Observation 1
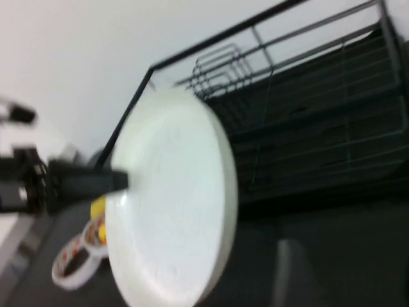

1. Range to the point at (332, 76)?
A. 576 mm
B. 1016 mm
A
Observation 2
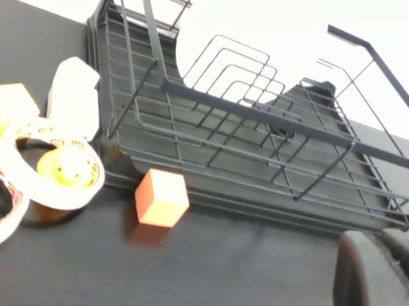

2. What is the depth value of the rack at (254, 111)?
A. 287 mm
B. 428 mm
B
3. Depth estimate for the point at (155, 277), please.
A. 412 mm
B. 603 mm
A
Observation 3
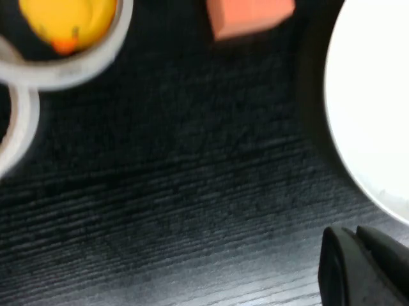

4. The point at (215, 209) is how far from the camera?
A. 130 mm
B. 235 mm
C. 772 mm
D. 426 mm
B
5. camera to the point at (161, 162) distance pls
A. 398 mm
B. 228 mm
B
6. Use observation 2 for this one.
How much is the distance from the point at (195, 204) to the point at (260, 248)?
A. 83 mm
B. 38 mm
A
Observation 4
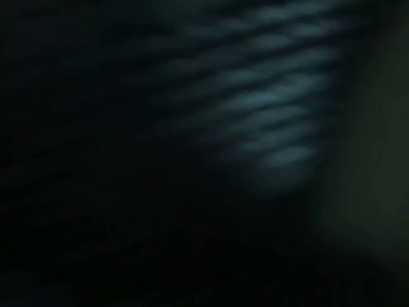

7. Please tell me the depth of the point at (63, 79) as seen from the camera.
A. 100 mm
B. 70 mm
A
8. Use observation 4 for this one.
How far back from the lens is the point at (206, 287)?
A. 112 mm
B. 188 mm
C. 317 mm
A
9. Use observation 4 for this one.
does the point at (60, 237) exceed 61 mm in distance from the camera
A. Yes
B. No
A
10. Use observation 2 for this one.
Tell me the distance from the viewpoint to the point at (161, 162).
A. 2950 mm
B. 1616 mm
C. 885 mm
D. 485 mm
D
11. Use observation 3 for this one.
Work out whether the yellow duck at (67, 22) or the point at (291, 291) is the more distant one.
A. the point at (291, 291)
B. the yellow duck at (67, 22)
A
